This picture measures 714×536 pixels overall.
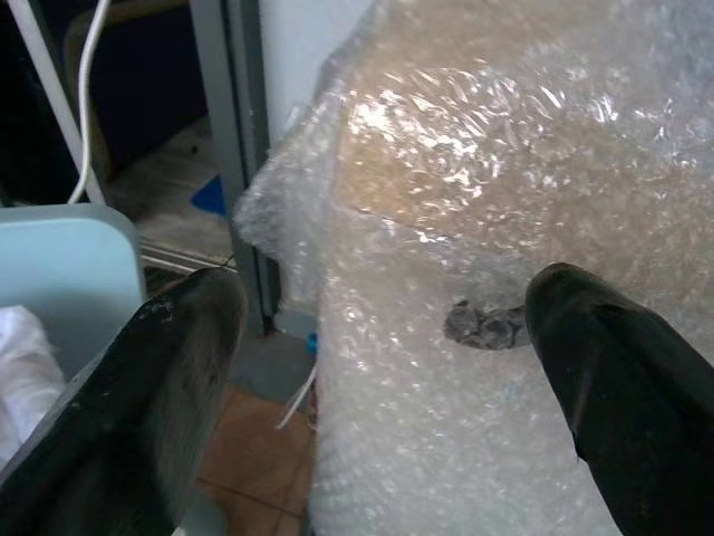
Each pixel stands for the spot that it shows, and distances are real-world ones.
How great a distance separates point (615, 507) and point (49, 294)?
43.5 centimetres

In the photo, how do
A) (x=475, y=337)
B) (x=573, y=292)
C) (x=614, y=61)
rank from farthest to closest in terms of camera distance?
(x=475, y=337) > (x=614, y=61) > (x=573, y=292)

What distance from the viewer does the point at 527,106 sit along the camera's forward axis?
122 mm

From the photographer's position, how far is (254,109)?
751 mm

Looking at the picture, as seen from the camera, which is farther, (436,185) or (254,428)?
(254,428)

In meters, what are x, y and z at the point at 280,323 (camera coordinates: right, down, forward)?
(-0.181, 0.124, 1.010)

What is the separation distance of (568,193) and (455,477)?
135 mm

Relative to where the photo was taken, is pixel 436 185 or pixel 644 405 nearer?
pixel 644 405

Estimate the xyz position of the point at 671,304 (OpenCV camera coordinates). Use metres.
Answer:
(0.088, 0.010, 0.128)

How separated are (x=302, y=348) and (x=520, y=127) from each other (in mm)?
949

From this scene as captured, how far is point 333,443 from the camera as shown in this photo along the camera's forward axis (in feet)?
0.847

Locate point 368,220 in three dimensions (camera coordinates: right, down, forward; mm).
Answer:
(2, -16, 154)

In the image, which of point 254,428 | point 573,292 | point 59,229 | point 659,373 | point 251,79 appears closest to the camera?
point 659,373

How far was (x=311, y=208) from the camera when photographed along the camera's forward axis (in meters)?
0.166

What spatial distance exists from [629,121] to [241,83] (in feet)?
2.299

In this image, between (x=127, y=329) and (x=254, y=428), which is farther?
(x=254, y=428)

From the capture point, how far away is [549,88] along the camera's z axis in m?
0.120

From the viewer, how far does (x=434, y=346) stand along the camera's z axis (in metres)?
0.167

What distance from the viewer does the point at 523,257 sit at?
136 millimetres

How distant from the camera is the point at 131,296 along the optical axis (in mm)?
410

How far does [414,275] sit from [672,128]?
0.083 metres

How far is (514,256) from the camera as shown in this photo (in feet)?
0.451

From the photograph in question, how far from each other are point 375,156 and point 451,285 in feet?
0.160
